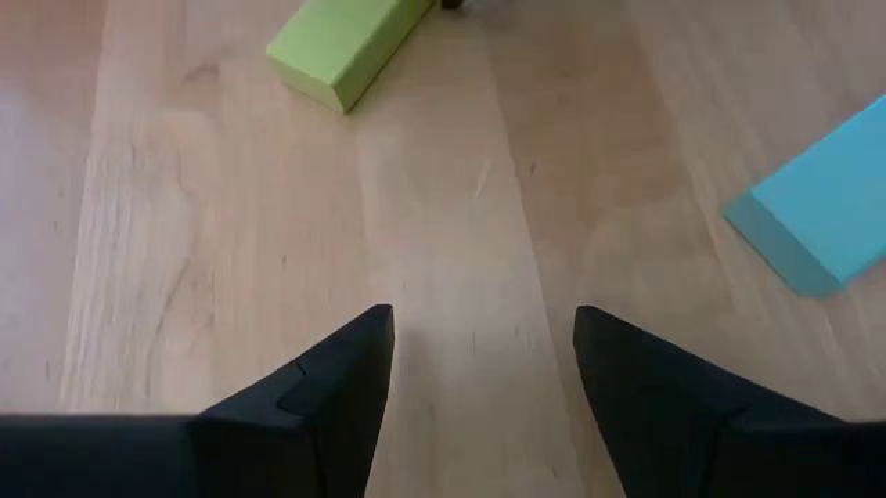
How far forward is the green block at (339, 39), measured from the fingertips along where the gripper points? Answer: The green block at (339, 39): 5.4 centimeters.
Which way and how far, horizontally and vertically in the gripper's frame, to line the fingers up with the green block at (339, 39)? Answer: It's 4.3 centimeters left and 7.0 centimeters up in the gripper's frame.
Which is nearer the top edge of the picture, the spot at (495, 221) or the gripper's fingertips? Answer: The spot at (495, 221) is nearer the top of the picture than the gripper's fingertips.
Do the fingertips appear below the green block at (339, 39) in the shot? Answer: Yes.
